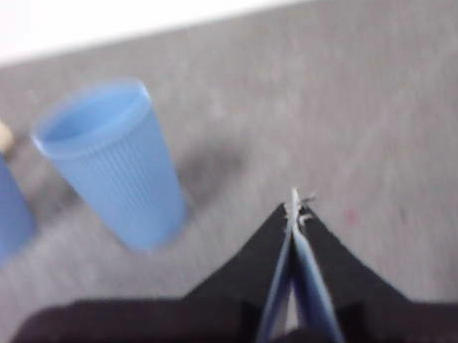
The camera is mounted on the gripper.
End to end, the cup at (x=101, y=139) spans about 13 cm.
